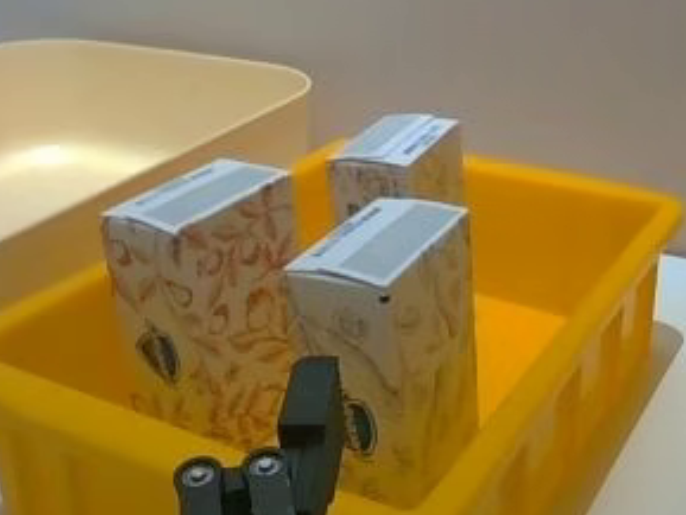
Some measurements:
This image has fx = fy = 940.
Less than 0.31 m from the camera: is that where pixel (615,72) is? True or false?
False.
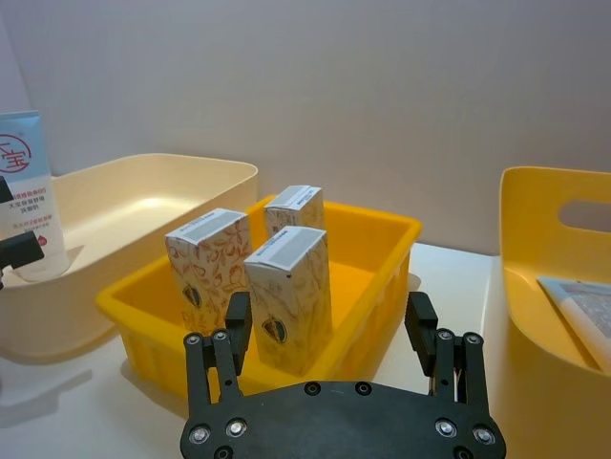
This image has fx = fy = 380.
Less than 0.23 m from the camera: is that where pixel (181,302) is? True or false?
False.
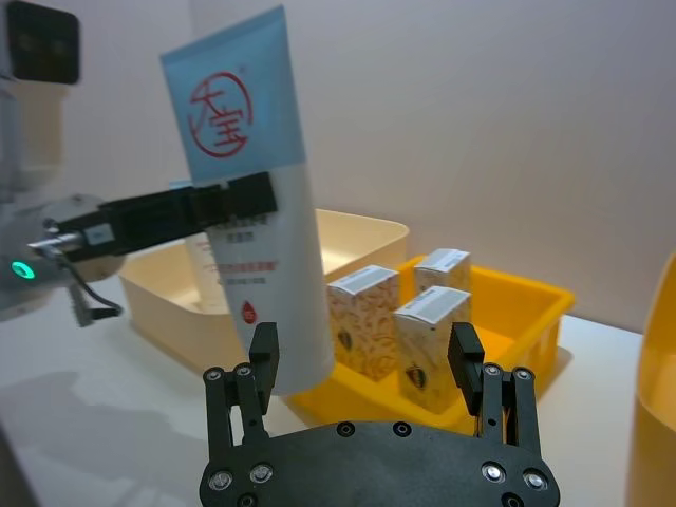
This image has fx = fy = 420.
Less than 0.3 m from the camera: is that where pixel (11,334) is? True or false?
False.
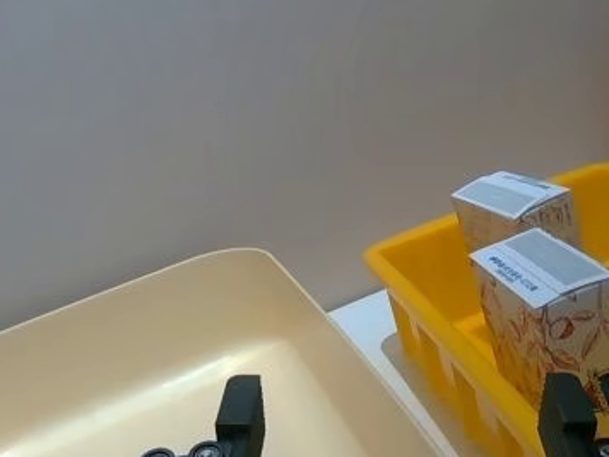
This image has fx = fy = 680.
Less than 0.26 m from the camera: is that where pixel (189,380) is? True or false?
False.
